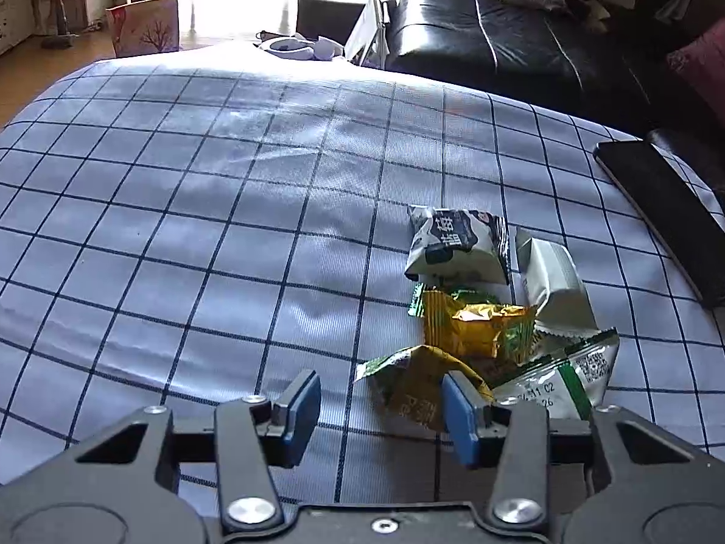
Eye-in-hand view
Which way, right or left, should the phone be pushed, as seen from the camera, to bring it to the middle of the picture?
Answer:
left
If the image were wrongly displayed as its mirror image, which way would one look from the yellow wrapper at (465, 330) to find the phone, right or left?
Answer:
left
